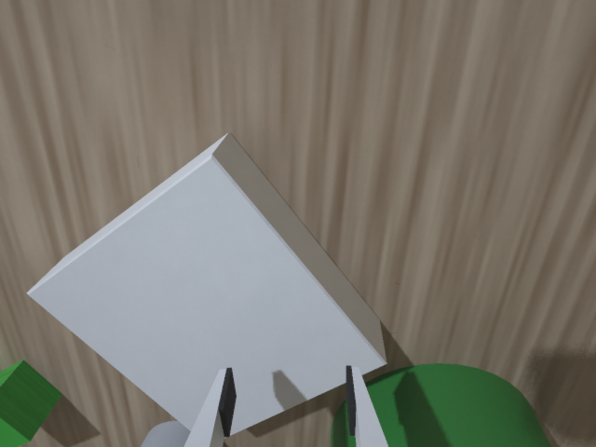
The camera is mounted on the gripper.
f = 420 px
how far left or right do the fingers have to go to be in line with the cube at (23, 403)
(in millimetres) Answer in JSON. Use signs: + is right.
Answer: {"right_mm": -133}
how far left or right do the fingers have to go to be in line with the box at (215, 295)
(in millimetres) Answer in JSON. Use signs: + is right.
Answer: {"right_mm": -28}
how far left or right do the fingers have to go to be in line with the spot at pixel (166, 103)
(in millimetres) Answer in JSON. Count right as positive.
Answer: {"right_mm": -46}
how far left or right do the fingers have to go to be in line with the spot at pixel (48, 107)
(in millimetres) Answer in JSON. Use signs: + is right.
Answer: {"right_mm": -91}
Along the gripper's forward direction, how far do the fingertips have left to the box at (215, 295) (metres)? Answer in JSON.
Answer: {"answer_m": 0.02}
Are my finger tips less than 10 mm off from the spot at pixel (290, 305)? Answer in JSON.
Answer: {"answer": false}
